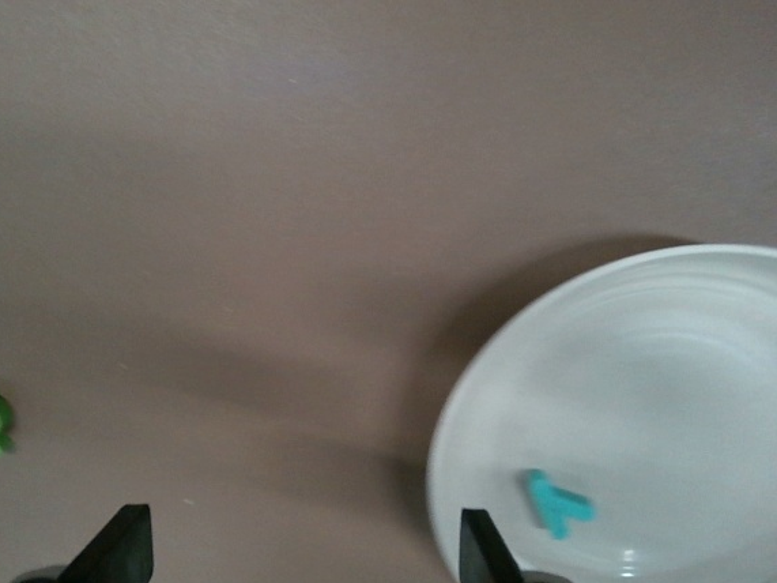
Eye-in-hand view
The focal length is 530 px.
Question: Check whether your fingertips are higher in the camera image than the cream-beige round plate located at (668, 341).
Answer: No.

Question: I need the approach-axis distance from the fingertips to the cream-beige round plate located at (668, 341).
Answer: Estimated 58 millimeters.

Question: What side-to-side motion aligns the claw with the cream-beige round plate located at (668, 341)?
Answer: Estimate: 146 millimeters right.

